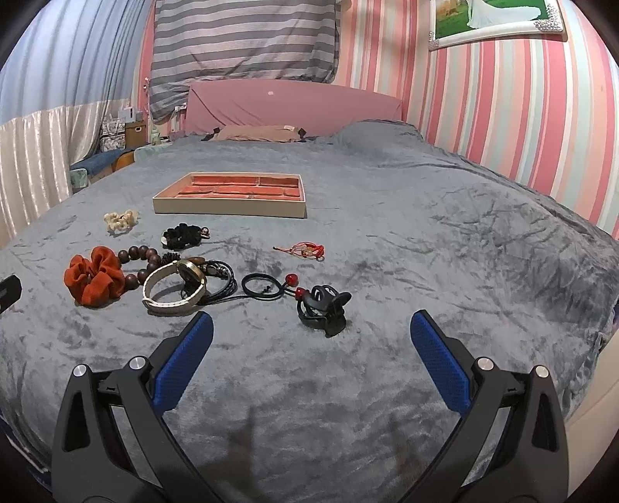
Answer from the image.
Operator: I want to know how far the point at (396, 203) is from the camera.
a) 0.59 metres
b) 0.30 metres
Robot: a
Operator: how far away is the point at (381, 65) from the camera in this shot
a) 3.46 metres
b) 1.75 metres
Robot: b
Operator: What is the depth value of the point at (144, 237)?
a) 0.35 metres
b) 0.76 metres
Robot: a
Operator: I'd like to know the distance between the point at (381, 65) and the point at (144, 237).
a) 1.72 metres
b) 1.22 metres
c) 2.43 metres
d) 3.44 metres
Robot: c
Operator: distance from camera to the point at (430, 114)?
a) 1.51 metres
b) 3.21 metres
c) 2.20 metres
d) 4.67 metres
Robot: a
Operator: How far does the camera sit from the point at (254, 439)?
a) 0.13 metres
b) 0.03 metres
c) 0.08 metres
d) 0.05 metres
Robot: a
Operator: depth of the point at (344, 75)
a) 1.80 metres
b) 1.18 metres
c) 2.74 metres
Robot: a
